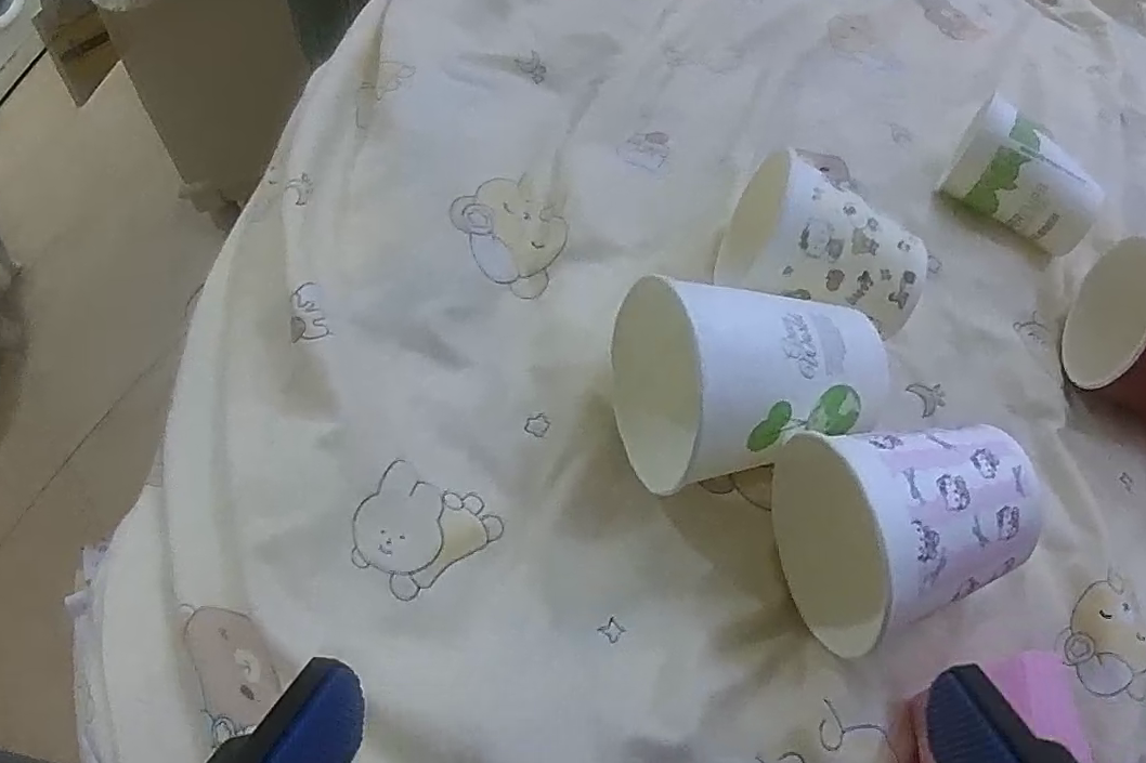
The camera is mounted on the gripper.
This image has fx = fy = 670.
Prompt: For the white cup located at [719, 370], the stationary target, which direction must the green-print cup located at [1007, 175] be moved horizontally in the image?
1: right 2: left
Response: 2: left

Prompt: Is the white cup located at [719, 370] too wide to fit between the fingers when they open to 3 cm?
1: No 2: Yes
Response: 2: Yes

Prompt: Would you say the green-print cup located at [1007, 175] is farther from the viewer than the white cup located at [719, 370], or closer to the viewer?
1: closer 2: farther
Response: 2: farther

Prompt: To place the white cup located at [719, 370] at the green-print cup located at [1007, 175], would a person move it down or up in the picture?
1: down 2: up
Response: 2: up

